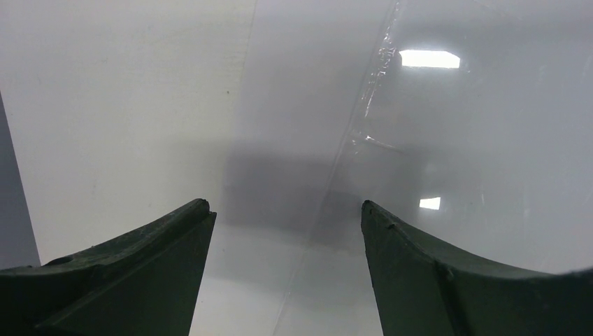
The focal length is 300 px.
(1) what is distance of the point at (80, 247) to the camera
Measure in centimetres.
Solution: 20.1 centimeters, roughly.
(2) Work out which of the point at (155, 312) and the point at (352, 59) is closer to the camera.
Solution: The point at (155, 312) is closer to the camera.
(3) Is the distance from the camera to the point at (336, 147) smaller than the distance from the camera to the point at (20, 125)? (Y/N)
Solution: Y
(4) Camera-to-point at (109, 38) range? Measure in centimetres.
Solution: Approximately 15.8 centimeters.
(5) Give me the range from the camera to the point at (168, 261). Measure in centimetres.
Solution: I'd say 9.9 centimeters.
